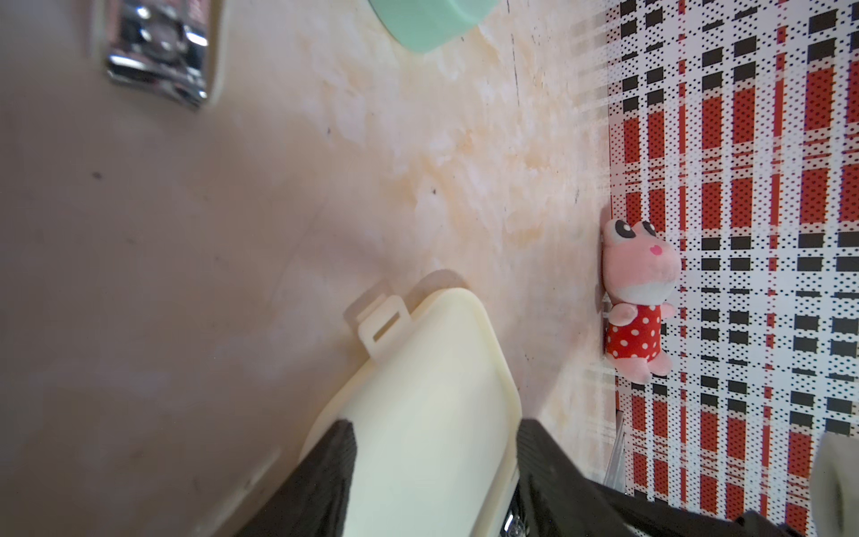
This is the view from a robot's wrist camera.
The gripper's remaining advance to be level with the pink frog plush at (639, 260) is 27.9 centimetres.
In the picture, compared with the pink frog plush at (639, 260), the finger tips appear lower.
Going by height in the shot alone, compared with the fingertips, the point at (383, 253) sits higher.
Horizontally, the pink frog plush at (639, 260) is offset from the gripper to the right.
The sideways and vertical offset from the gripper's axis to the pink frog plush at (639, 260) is 25.9 centimetres right and 7.8 centimetres down.
